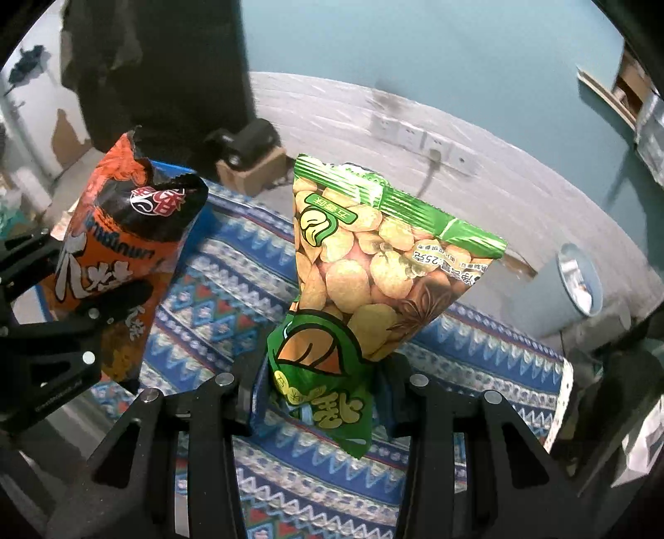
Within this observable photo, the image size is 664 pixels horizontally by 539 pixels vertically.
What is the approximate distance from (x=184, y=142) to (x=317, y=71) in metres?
0.503

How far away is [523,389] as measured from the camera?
246 millimetres

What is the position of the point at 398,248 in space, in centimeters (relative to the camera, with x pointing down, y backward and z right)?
(-0.6, -7.7, 2.4)

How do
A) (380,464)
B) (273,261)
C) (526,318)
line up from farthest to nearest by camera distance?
(526,318) > (273,261) > (380,464)

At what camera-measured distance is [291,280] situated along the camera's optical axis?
345 millimetres

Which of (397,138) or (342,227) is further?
(397,138)

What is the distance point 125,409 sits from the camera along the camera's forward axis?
224mm

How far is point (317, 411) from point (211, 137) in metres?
0.972

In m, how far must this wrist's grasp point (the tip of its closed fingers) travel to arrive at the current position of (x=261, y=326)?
0.206

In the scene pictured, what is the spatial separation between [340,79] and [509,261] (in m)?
0.865

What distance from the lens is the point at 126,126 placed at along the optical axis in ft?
1.651

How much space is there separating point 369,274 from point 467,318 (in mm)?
294

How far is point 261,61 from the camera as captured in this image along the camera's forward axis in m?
0.676

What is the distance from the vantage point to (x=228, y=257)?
0.348m

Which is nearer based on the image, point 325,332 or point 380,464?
point 325,332

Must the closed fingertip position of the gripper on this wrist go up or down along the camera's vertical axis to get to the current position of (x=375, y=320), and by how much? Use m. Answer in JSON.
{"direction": "up", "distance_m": 0.021}

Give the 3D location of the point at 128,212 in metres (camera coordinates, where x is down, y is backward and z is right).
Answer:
(-0.025, -0.088, -0.085)

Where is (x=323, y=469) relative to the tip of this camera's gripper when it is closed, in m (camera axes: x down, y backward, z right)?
(0.197, -0.101, 0.001)

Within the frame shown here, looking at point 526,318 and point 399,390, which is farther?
point 526,318

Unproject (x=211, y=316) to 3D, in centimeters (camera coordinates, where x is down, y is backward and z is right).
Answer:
(6.3, -31.2, -14.4)

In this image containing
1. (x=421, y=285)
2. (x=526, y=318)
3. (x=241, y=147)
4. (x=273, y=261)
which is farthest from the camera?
(x=241, y=147)

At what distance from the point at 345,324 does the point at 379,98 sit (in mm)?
771

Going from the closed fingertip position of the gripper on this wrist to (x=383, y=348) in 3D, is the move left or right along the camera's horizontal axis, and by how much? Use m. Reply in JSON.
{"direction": "right", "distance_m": 0.019}

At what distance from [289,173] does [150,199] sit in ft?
3.267

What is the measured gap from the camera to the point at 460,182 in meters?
0.692

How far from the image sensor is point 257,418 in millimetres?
69

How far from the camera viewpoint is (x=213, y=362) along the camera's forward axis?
0.287 m
